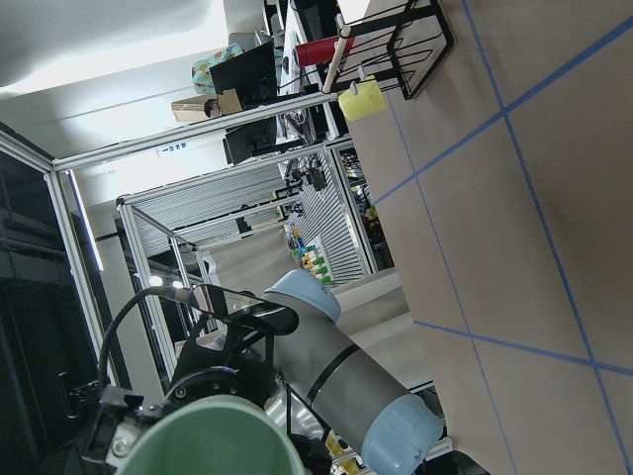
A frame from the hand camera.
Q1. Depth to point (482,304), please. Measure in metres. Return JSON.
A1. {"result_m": 0.976}

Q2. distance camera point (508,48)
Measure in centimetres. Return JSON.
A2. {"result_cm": 64.6}

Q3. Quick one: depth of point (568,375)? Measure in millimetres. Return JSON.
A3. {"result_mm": 752}

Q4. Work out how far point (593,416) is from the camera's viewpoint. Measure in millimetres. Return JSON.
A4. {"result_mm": 719}

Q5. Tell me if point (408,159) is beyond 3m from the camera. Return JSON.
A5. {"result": false}

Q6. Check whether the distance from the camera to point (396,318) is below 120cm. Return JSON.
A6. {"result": false}

